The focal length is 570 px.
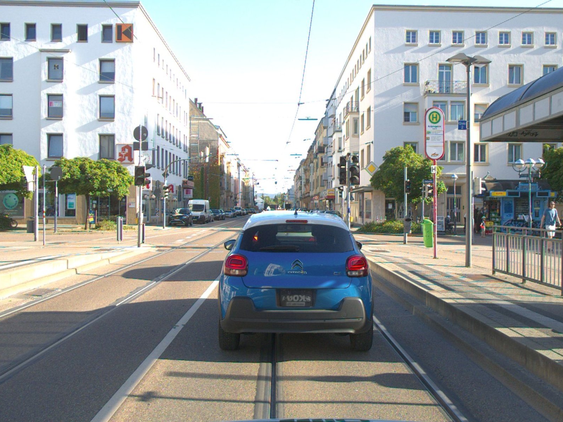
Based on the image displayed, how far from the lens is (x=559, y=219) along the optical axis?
22.4 metres

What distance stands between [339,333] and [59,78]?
47507 millimetres

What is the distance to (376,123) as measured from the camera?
48.2 metres

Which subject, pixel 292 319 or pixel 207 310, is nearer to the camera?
pixel 292 319

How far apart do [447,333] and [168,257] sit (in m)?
12.8

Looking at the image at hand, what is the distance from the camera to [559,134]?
8.35m

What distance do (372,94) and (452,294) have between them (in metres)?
42.7

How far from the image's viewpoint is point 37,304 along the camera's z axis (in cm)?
951

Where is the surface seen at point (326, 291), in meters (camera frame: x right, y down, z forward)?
(0.45, 0.77, 5.69)

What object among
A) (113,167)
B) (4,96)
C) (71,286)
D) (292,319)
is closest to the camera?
(292,319)

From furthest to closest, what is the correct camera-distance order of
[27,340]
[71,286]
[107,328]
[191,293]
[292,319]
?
[71,286]
[191,293]
[107,328]
[27,340]
[292,319]

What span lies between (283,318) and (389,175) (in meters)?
33.8

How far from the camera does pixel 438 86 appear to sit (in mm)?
48151

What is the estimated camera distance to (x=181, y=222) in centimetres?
5096

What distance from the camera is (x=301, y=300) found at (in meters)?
5.76

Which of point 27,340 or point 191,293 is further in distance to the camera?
point 191,293

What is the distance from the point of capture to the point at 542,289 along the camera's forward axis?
8.95 meters

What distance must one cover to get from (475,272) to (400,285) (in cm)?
194

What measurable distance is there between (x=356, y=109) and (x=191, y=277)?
153ft

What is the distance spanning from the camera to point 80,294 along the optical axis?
34.2 ft

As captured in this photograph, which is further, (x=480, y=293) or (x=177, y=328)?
(x=480, y=293)

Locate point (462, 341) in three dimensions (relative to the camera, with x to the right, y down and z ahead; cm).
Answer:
(202, 139, 631)

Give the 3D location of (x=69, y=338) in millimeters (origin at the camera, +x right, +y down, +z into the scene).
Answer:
(-2513, 1442, 6806)
